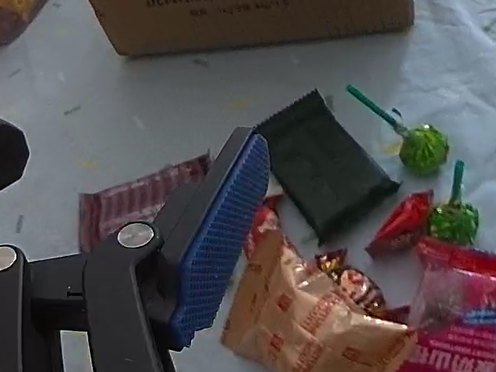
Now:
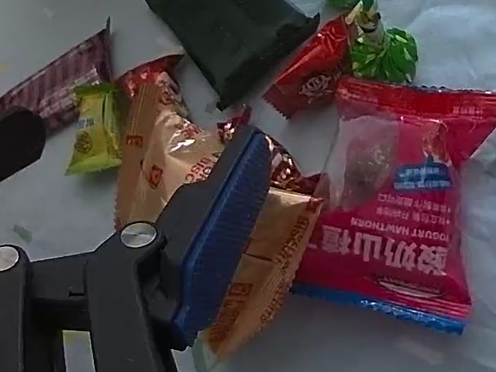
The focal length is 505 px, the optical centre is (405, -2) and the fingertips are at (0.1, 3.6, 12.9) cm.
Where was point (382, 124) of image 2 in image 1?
[454, 277]
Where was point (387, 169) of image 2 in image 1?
[459, 311]
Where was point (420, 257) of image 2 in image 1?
[476, 368]
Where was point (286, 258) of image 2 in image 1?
[383, 365]
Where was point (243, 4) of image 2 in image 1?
[337, 160]
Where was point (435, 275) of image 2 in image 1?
out of view
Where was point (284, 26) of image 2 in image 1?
[374, 187]
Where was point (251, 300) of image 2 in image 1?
out of view
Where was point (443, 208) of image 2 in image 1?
[494, 336]
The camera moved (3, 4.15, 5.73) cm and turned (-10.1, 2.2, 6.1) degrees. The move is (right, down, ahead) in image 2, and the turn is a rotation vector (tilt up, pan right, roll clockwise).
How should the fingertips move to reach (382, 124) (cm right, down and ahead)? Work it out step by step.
Match in image 1: (454, 277)
Lens distortion: too large to triangulate
Estimated depth: about 14.2 cm
Right of the camera = (x - centre x) * depth / focal length = (382 - 405) * 14.2 / 505 = -0.6 cm
Down from the camera = (y - centre y) * depth / focal length = (124 - (-2)) * 14.2 / 505 = 3.5 cm
Offset = (right, down, depth) - fingertips = (-0.6, 3.5, 14.2) - (0.1, 3.6, 12.9) = (-0.7, -0.1, 1.3) cm
Between the fingers? maybe
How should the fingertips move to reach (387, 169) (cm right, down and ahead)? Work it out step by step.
Match in image 1: (459, 311)
Lens distortion: too large to triangulate
Estimated depth: about 13.3 cm
Right of the camera: about -0.5 cm
Down from the camera: about 4.7 cm
Offset = (right, down, depth) - fingertips = (-0.5, 4.7, 13.3) - (0.1, 3.6, 12.9) = (-0.6, 1.1, 0.4) cm
Between the fingers? maybe
